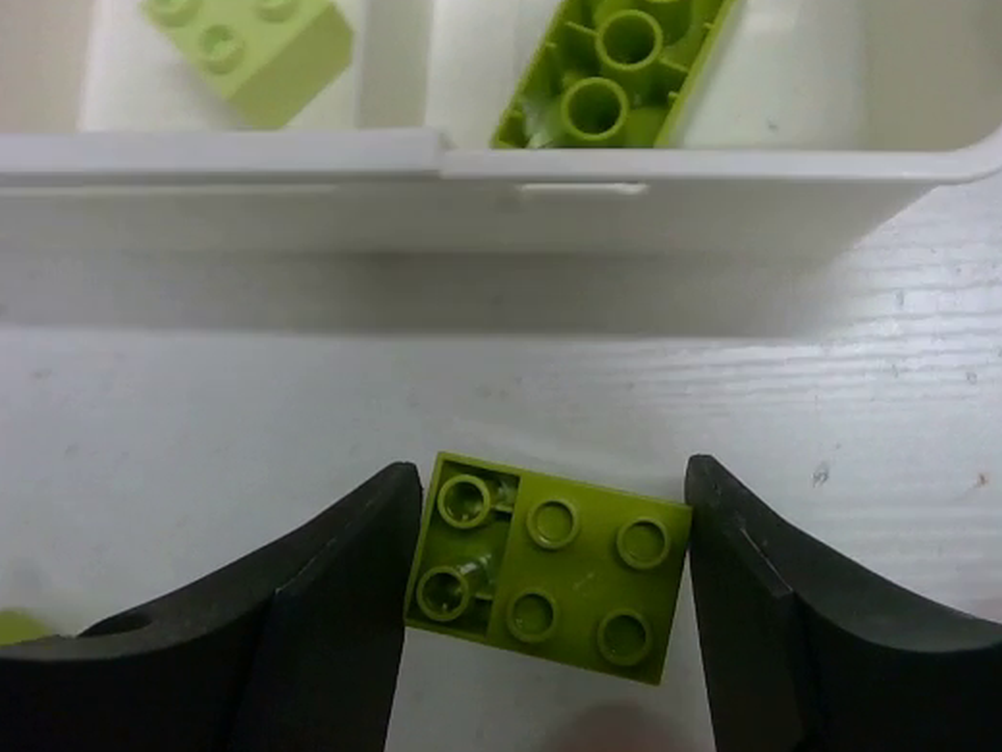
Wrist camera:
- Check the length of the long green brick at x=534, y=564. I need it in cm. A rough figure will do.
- The actual length of the long green brick at x=534, y=564 is close to 5 centimetres.
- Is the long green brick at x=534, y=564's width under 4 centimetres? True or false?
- true
